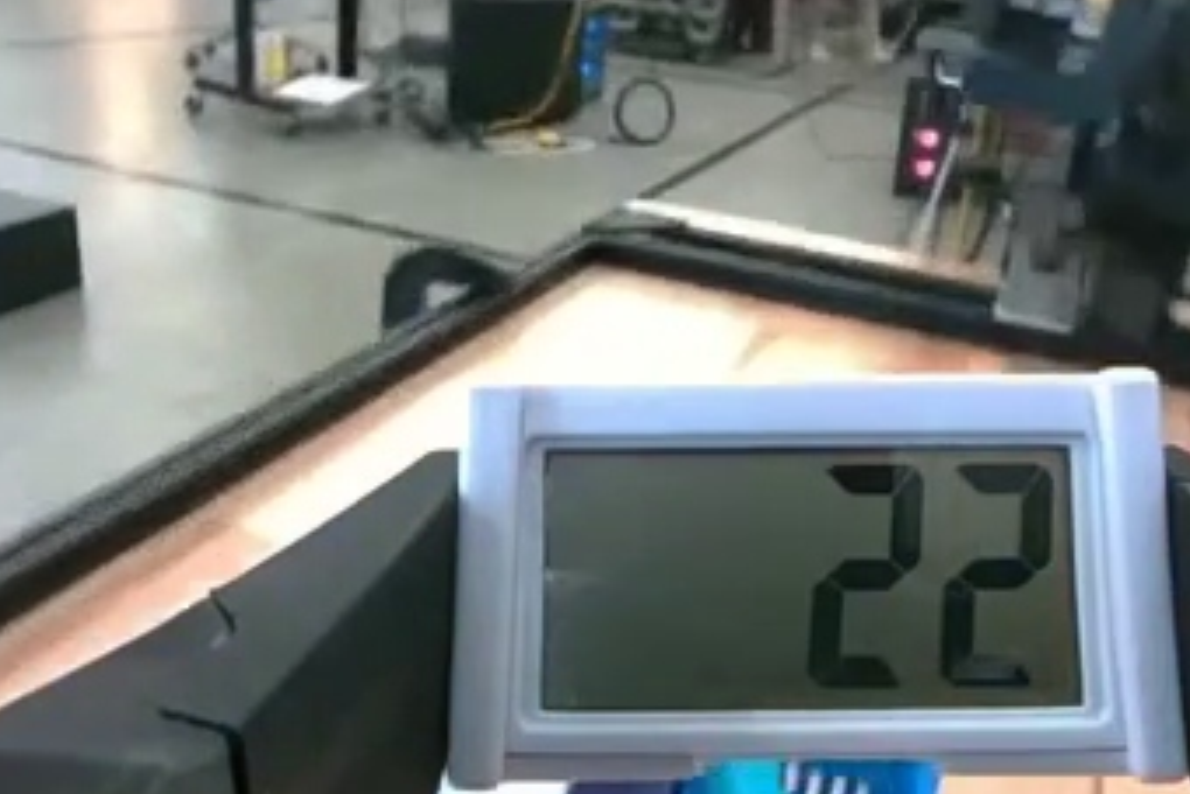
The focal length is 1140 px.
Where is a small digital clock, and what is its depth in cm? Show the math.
Pixel: (799, 568)
Edge pixels: (461, 582), (1168, 575)
Span in the image = √((1168 − 461)² + (582 − 575)²) = 707 px
Real span ≈ 5.8 cm
Depth = focal length × real span ÷ span in the image = 1140 × 5.8 ÷ 707 = 9.4 cm
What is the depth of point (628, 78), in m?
5.173
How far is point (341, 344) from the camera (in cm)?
256.8
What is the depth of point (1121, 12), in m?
0.516
